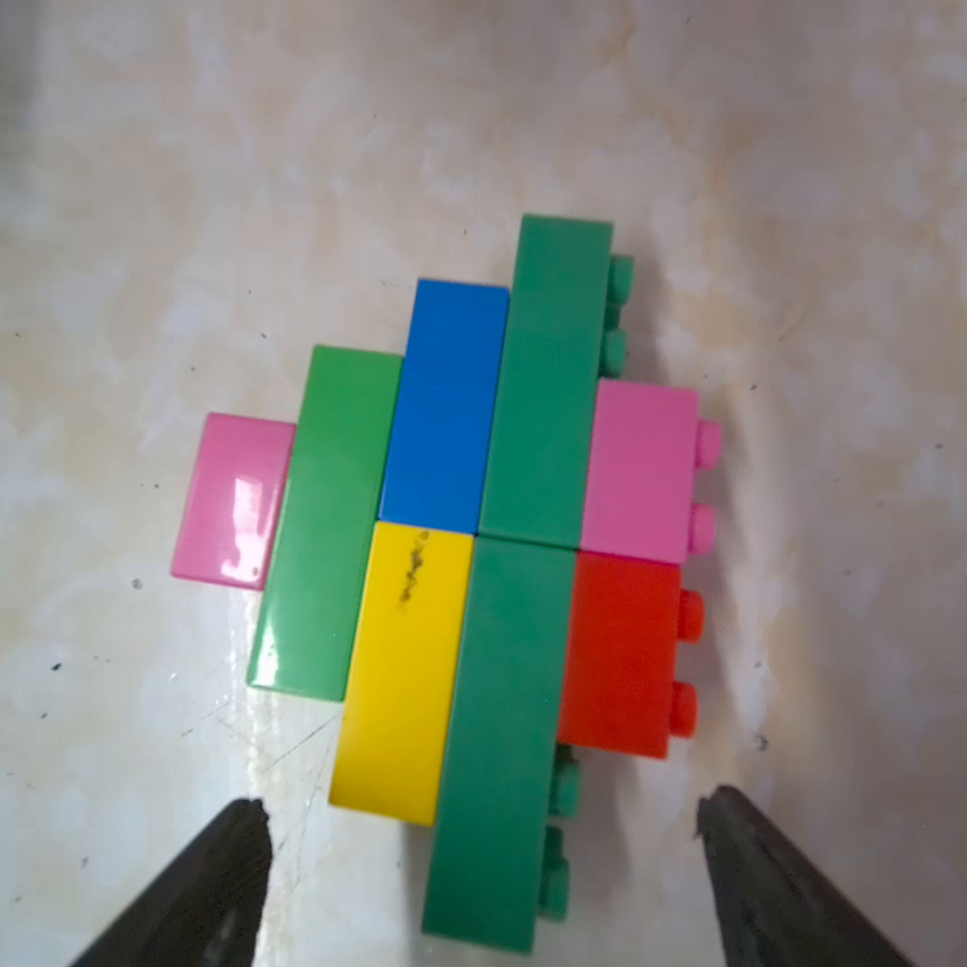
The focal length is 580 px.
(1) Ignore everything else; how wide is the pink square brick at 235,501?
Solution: A gripper closing on the pink square brick at 235,501 needs an opening of about 0.018 m.
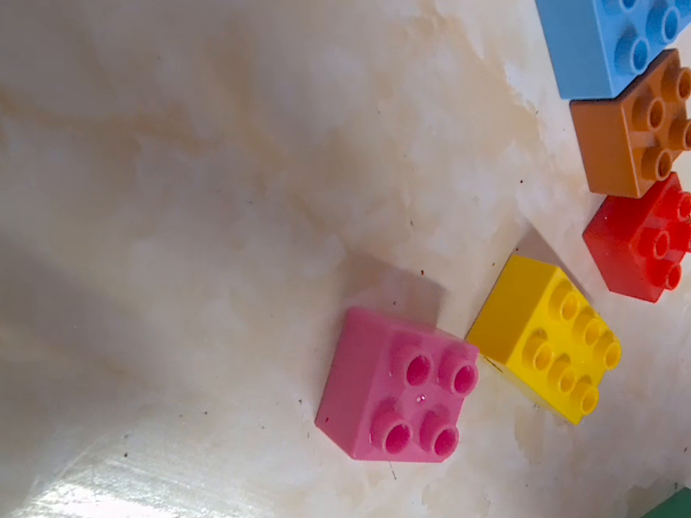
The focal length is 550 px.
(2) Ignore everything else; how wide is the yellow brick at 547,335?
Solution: A gripper closing on the yellow brick at 547,335 needs an opening of about 0.030 m.
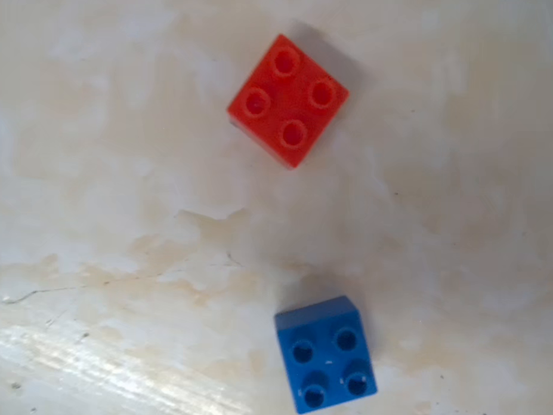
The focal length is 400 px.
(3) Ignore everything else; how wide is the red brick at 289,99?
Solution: A gripper closing on the red brick at 289,99 needs an opening of about 0.032 m.
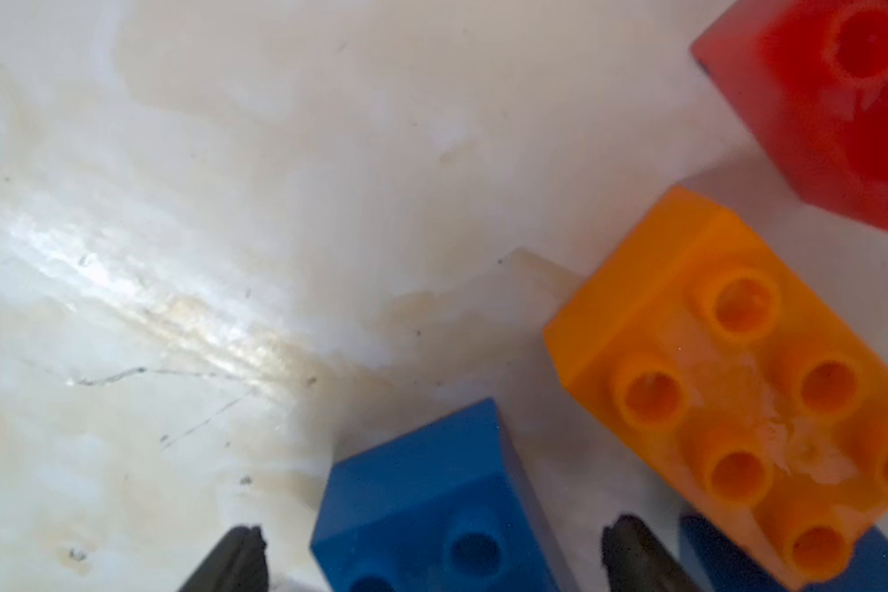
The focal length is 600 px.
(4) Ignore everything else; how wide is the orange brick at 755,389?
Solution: A gripper closing on the orange brick at 755,389 needs an opening of about 0.032 m.
